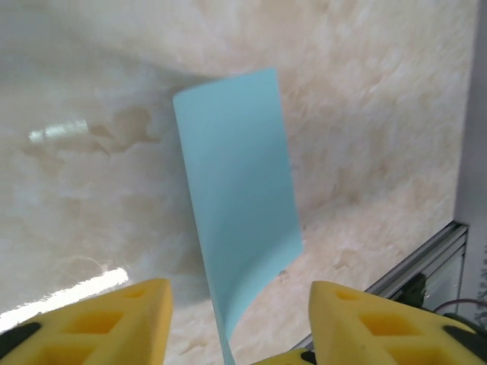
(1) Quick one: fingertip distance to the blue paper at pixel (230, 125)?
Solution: About 17cm
